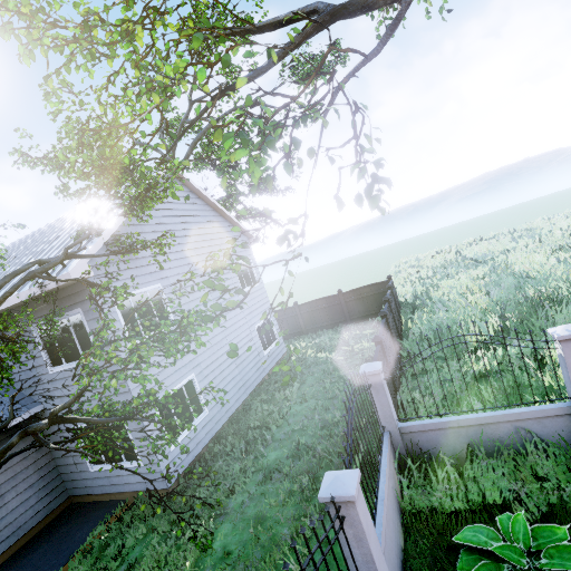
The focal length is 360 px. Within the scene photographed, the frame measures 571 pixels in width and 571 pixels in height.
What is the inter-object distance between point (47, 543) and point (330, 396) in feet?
28.2

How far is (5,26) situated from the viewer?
4424 mm

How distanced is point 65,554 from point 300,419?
261 inches

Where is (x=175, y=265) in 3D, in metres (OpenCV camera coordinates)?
(-3.71, -0.63, 11.89)

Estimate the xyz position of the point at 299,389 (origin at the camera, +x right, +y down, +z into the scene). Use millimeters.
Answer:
(493, 3894, 13183)

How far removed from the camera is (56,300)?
8.35 meters

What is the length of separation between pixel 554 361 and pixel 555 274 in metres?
6.18

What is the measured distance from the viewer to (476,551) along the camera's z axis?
4931 mm

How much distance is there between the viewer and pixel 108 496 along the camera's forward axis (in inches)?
387

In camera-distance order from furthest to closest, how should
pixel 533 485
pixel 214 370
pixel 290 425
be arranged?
pixel 214 370 > pixel 290 425 > pixel 533 485

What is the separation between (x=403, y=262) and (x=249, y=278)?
24.7m

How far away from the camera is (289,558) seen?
604 cm

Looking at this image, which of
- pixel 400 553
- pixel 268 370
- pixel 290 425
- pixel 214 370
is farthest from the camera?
pixel 268 370

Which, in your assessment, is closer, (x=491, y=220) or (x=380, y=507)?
(x=380, y=507)

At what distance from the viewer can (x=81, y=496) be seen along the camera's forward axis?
1020 centimetres

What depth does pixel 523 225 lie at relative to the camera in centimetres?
3487

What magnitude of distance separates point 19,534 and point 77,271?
23.5 feet

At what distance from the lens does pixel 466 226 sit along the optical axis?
57714 mm

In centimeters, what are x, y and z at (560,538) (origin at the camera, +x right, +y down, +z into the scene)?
(358, 331, 469)

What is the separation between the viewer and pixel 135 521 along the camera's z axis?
8.38m

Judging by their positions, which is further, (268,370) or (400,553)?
(268,370)

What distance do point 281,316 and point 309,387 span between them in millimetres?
8484

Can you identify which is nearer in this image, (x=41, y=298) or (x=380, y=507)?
(x=380, y=507)
